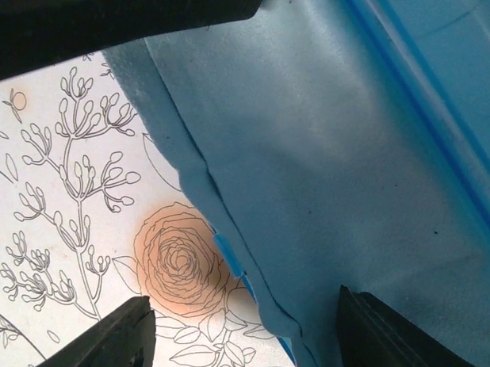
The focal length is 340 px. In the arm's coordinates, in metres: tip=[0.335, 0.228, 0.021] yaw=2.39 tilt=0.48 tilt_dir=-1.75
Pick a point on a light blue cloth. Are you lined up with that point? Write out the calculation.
Light blue cloth: at (320, 190)
Where the gripper would land: (262, 301)
Offset right in the image ≈ 0.018 m
Offset up in the image ≈ 0.035 m
Image right, in the arm's axes = (cos(yaw), sin(yaw)) = (cos(2.39), sin(2.39)) = (-0.731, 0.683)
Image up, in the arm's axes = (-sin(yaw), cos(yaw)) = (-0.683, -0.731)
Move = offset right × image right + offset up × image up = 0.018 × (-0.731, 0.683) + 0.035 × (-0.683, -0.731) = (-0.037, -0.013) m
New position = tip + move = (0.335, 0.228) + (-0.037, -0.013) = (0.298, 0.215) m
Length of the move = √((-0.037)² + (-0.013)²) = 0.039 m
Lined up (within 0.02 m)? 0.039 ≥ 0.02, so no
